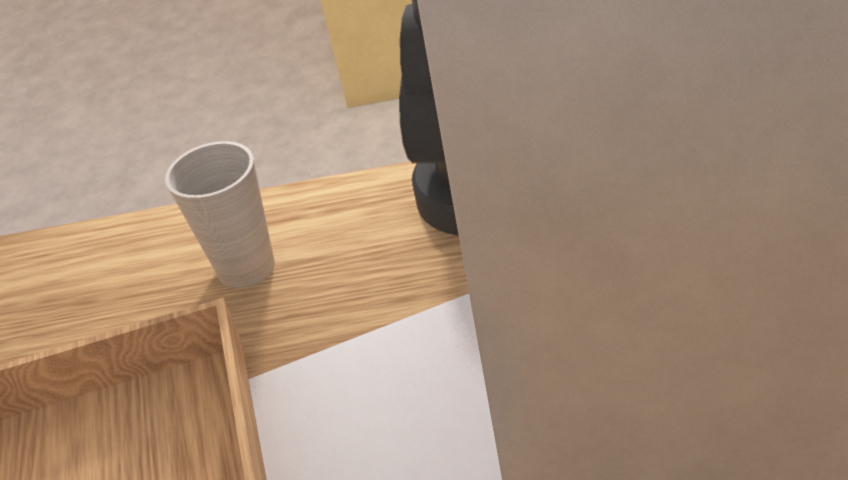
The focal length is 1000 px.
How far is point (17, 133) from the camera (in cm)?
293.9
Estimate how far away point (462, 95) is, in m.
0.404
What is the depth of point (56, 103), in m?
3.034
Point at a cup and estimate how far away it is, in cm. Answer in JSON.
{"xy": [225, 211], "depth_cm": 81.5}
